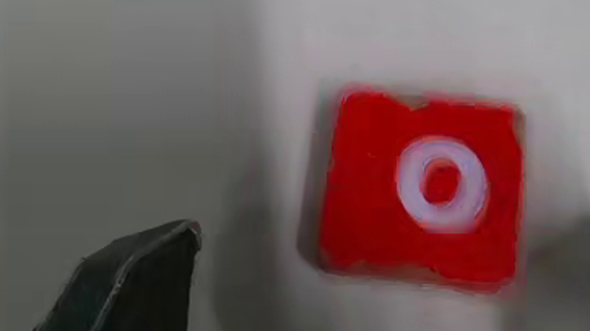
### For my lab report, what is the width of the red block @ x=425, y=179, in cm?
about 3.3 centimeters

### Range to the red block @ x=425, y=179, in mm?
about 107 millimeters

